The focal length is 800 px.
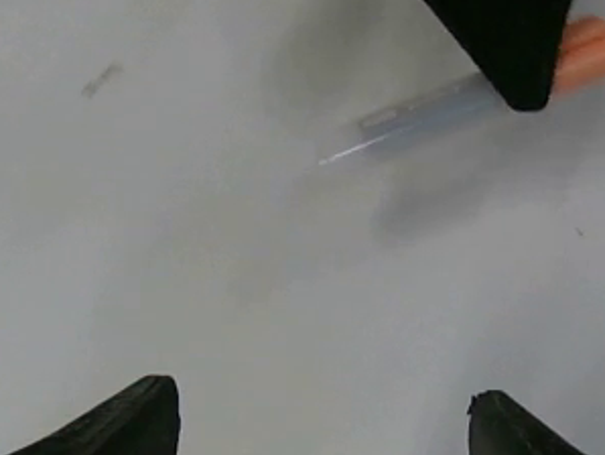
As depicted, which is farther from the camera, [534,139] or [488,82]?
[534,139]

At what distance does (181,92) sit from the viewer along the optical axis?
450 millimetres

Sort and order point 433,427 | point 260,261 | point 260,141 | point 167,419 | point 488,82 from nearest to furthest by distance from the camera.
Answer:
point 167,419, point 488,82, point 433,427, point 260,261, point 260,141

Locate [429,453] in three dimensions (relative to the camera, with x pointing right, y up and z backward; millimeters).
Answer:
(56, -99, -340)

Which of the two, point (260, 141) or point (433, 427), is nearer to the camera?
point (433, 427)

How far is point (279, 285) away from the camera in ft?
1.28

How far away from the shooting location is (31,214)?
44.2cm

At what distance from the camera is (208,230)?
411mm

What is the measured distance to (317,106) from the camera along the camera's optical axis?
42.5 centimetres

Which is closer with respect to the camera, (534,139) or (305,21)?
(534,139)

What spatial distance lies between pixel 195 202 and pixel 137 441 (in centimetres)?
30.3

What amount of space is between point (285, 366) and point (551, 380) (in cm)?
12.2

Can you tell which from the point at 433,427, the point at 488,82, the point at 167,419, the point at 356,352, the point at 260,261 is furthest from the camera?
the point at 260,261

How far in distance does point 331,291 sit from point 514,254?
3.45 inches

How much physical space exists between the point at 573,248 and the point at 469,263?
0.05 meters

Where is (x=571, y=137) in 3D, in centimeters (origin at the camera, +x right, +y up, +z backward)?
(13.0, 4.3, -38.3)

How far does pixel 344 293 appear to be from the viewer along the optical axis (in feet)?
1.25

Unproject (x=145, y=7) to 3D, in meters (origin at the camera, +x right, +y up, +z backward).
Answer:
(-0.090, 0.125, -0.480)

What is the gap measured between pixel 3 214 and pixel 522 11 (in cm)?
30.3

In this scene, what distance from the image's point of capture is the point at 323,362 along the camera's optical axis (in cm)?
36.8

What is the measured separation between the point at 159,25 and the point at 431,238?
20.7cm

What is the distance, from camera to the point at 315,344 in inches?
14.69

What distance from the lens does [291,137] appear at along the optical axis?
0.42 metres
